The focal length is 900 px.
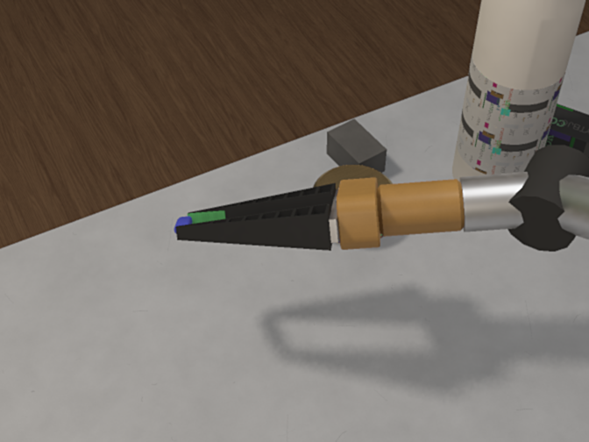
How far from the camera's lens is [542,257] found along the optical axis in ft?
2.89

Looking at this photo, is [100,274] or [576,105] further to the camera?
[576,105]

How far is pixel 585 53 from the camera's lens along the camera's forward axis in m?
1.08

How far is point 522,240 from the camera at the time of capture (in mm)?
708

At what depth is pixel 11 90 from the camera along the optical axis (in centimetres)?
220.7

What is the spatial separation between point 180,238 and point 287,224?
9.2 cm

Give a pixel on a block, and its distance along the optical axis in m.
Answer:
[355, 146], 0.936 m

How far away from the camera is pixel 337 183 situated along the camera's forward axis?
2.950 ft

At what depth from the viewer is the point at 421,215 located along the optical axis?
0.70 m

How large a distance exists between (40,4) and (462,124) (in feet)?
5.96

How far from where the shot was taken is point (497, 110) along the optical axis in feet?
2.74

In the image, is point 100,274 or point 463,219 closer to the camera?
point 463,219

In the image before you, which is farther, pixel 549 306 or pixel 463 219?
pixel 549 306

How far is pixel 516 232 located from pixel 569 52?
199 mm

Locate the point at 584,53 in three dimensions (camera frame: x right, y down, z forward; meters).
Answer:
(0.352, -0.203, 1.084)

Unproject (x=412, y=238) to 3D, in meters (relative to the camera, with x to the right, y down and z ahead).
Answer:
(0.118, 0.018, 0.897)

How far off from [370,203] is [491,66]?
21.5 centimetres

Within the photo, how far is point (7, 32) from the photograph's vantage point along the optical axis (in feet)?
7.73
